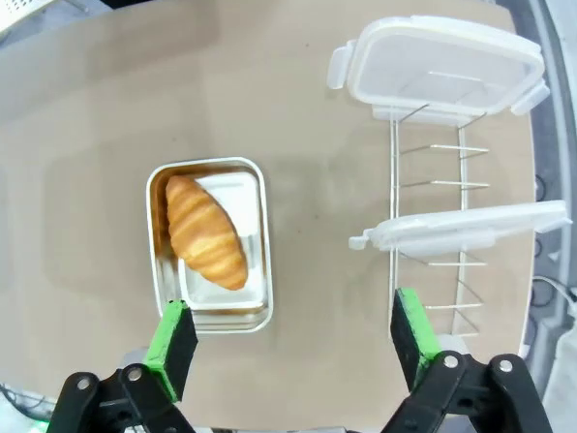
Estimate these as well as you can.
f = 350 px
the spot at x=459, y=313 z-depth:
410 mm
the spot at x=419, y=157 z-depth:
401 mm
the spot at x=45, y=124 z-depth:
408 mm
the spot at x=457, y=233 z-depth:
283 mm
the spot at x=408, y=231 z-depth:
273 mm
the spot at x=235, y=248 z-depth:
385 mm
